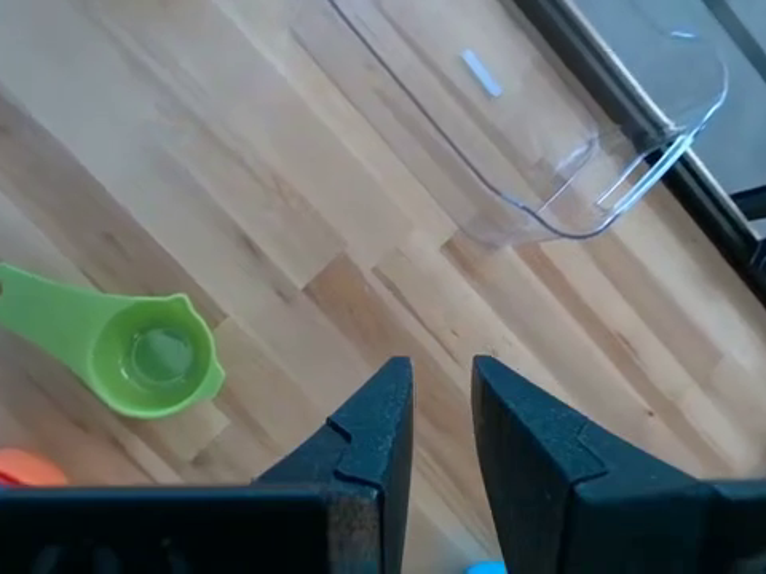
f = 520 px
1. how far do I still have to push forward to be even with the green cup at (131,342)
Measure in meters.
0.18 m
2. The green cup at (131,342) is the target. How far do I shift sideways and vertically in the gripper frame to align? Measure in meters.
left: 0.17 m, down: 0.08 m
